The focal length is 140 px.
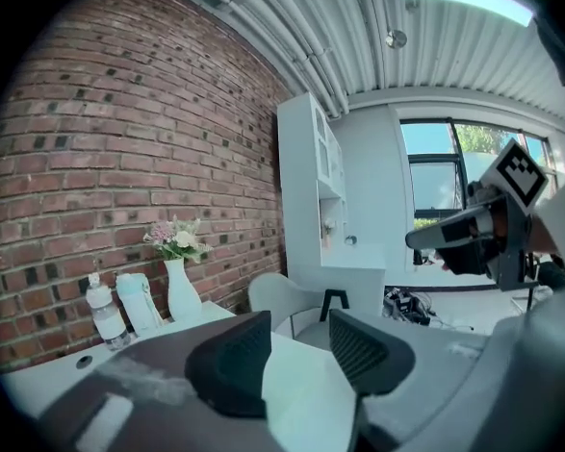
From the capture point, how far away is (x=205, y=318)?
0.376 meters

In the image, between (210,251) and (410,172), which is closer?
(210,251)

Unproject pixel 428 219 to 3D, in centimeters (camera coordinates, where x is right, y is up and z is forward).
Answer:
(195.8, 12.3, 140.2)

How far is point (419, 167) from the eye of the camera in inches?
56.84

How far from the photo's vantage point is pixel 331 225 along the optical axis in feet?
4.182

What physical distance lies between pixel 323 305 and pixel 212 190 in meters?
0.811

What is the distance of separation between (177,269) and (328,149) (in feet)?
3.669

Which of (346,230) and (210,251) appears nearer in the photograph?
(210,251)

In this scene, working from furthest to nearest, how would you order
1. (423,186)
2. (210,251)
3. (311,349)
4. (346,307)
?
(423,186), (346,307), (210,251), (311,349)

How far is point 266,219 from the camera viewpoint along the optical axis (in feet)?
2.856

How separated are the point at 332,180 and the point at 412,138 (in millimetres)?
1737

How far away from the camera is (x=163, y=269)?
41.1cm

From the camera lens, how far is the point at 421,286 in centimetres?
126.0

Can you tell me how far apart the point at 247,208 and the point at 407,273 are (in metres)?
1.949

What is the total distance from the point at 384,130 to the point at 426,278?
2.010 metres

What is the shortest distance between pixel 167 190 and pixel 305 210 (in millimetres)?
657

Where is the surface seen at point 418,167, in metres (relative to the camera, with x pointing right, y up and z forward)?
(1.844, 0.855, 1.450)

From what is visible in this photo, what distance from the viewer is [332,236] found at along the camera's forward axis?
1349 millimetres

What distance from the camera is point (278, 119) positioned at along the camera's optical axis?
90.0 cm

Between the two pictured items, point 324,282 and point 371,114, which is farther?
point 371,114

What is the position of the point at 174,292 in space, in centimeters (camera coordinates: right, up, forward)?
(-31.2, -18.4, 34.2)

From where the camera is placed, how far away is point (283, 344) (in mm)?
278

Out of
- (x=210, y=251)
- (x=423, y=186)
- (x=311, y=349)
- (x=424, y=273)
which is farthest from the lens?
(x=423, y=186)
